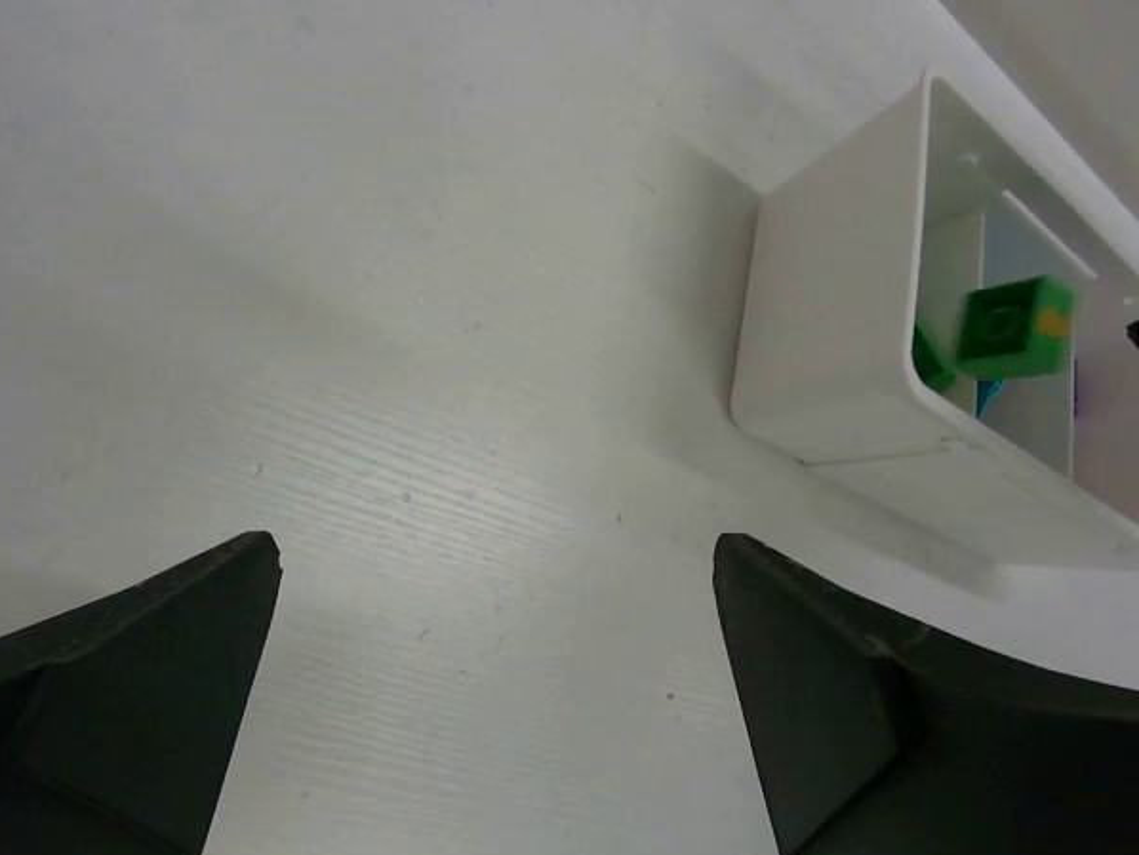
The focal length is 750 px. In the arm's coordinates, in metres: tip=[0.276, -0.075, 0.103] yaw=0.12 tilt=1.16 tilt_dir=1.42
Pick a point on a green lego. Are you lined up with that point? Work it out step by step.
Green lego: pixel (1018, 322)
Going straight down, the gripper lands at: (350, 574)
Gap right in the picture ≈ 0.246 m
Gap up in the picture ≈ 0.101 m
Picture right, in the arm's axes = (cos(yaw), sin(yaw)) = (cos(0.12), sin(0.12)) = (0.993, 0.120)
Picture up, in the arm's axes = (-sin(yaw), cos(yaw)) = (-0.120, 0.993)
Move = gap right × picture right + gap up × picture up = 0.246 × (0.993, 0.120) + 0.101 × (-0.120, 0.993) = (0.232, 0.130) m
Target = tip + move = (0.276, -0.075) + (0.232, 0.130) = (0.508, 0.055) m
Distance to move = √(0.232² + 0.130²) = 0.266 m
Lined up (within 0.02 m)? 0.266 ≥ 0.02, so no
